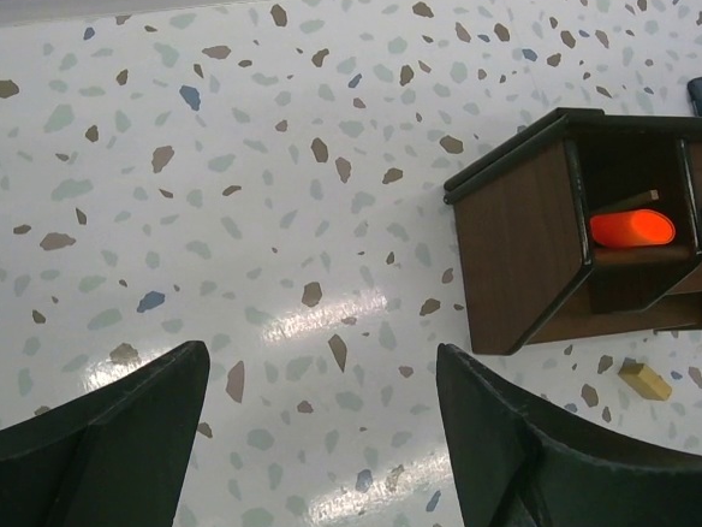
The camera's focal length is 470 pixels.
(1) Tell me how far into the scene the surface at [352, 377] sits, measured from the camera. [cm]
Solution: 33.5 centimetres
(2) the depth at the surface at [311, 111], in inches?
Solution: 14.6 inches
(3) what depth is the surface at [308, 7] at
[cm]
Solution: 39.0 centimetres
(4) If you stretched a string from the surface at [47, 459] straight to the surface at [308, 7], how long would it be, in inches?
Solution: 15.9 inches
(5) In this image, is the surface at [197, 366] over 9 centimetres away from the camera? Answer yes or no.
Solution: yes
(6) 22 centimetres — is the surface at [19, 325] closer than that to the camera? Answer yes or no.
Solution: no
